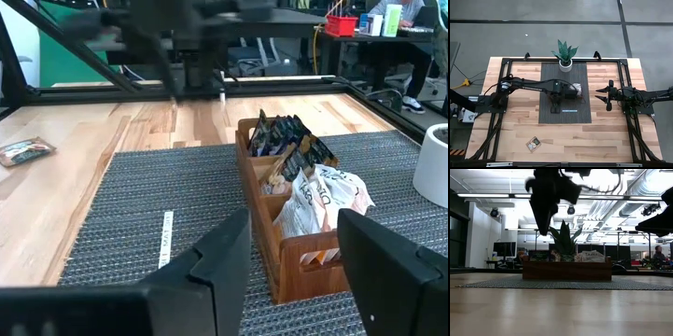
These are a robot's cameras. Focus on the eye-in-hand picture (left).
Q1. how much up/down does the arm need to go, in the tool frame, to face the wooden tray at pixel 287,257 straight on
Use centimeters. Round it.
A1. down by 8

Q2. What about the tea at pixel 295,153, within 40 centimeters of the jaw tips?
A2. Yes.

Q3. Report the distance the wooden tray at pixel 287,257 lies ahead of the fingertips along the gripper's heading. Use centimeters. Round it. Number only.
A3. 9

